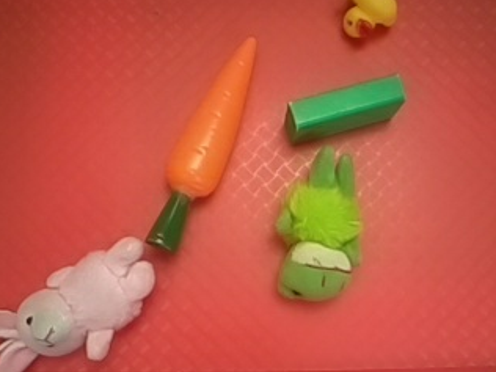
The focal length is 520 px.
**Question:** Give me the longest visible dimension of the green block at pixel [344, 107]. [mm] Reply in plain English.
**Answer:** The actual length of the green block at pixel [344, 107] is close to 69 millimeters.

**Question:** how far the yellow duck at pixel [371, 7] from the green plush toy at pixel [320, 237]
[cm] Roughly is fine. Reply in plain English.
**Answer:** distance from the yellow duck at pixel [371, 7] to the green plush toy at pixel [320, 237] is roughly 14 centimeters

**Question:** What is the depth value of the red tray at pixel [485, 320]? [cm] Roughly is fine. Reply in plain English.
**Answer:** The red tray at pixel [485, 320] has a depth from the camera of 30 centimeters.

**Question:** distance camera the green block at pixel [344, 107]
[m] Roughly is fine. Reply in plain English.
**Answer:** The z-distance from the camera to the green block at pixel [344, 107] is 0.29 meters.

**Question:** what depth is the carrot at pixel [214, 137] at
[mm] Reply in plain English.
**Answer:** The depth of the carrot at pixel [214, 137] is 285 millimeters.

